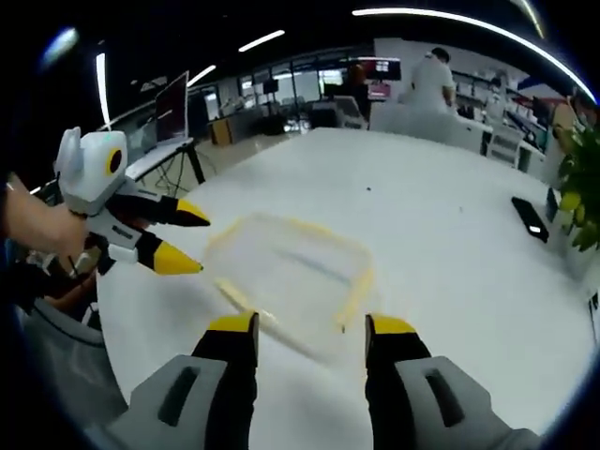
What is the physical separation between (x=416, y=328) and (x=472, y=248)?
180mm

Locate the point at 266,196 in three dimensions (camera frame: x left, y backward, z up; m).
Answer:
(0.094, -0.439, 0.072)

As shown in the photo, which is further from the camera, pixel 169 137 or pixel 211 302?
pixel 169 137

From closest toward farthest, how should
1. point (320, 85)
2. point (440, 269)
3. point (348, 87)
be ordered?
point (440, 269) < point (348, 87) < point (320, 85)

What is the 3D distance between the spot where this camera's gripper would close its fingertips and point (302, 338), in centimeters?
8.9

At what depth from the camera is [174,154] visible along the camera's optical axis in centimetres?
48.1

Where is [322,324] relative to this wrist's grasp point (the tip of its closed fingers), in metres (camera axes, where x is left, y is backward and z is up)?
(-0.004, -0.072, -0.051)

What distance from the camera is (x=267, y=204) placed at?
1.335 ft

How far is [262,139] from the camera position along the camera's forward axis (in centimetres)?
423.3

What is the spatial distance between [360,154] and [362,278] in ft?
1.586

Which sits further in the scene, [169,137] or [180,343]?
[169,137]

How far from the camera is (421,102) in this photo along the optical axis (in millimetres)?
1680

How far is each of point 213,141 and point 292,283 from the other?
5.172m

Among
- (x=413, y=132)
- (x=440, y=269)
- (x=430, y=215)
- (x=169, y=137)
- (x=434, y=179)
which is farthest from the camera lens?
(x=413, y=132)

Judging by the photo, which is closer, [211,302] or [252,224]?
[211,302]

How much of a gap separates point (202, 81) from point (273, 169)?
16.836 feet

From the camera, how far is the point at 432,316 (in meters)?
0.181

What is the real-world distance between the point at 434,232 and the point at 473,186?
0.287 m

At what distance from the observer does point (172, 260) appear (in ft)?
0.484

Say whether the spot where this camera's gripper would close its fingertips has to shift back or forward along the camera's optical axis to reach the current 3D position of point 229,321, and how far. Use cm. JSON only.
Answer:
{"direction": "back", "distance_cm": 3.8}

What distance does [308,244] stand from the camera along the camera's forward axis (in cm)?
30.1

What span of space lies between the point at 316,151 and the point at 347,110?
193.2 centimetres

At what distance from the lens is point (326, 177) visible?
479mm

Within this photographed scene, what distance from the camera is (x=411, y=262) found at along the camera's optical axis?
24.6cm

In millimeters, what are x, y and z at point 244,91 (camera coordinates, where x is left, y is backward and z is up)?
(1624, -3992, 3473)

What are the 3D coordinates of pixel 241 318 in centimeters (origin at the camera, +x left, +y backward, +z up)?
(3.6, -9.4, -4.8)

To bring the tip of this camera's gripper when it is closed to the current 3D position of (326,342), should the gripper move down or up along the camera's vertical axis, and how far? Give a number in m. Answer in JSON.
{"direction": "down", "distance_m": 0.064}
